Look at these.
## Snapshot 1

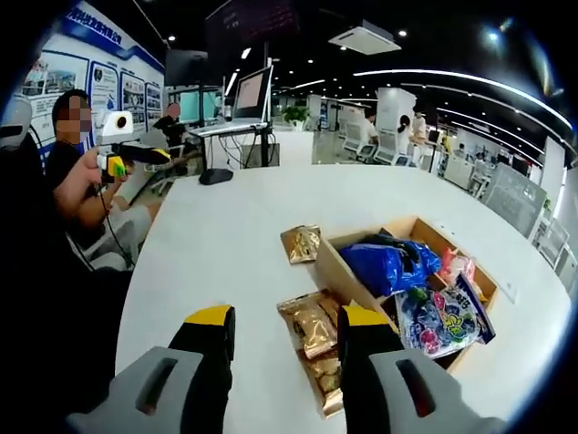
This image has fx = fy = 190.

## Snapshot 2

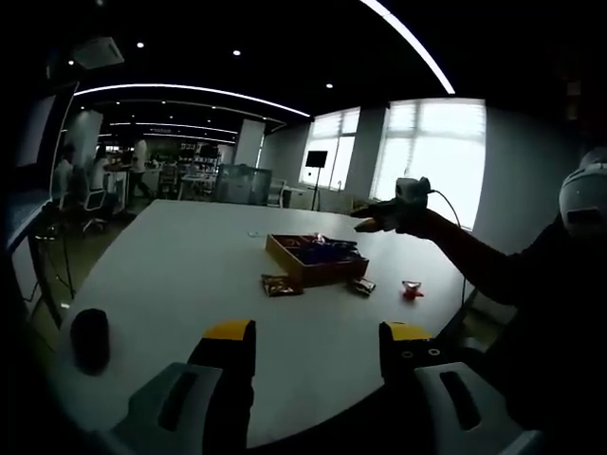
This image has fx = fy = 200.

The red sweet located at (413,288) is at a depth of 42.5 cm.
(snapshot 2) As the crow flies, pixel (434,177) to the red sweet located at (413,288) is 243.4 cm.
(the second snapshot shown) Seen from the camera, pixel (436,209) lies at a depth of 224.8 cm.
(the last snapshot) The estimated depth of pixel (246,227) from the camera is 72.9 cm.
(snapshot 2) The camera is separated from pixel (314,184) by 424.5 cm.
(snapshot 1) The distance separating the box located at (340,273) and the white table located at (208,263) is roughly 17.0 cm.
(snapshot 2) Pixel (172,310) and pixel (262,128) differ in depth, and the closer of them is pixel (172,310).
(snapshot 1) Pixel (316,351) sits 13.2 cm from the camera.
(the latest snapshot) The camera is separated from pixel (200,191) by 360.7 cm.
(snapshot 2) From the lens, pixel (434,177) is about 225.0 cm away.
